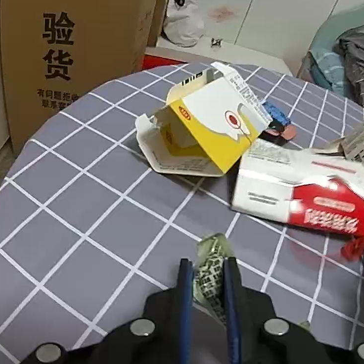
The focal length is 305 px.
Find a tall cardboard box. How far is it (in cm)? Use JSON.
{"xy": [73, 24], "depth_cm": 69.6}
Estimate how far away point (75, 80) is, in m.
0.830
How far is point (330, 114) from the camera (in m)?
0.362
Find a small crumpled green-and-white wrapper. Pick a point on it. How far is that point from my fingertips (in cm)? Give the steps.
Where the fingertips would meet: pixel (204, 271), depth: about 13.1 cm
Small crumpled green-and-white wrapper: pixel (210, 259), depth: about 13.3 cm
Forward = object depth - fingertip depth = 13.3 - 13.1 = 0.2 cm
Right of the fingertips: about 0.3 cm
Down from the fingertips: about -0.5 cm
Straight-line distance = sqrt(forward^2 + right^2 + down^2) = sqrt(0.2^2 + 0.3^2 + (-0.5)^2) = 0.6 cm
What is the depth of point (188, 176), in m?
0.213
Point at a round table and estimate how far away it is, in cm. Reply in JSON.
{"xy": [85, 217], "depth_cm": 16.6}
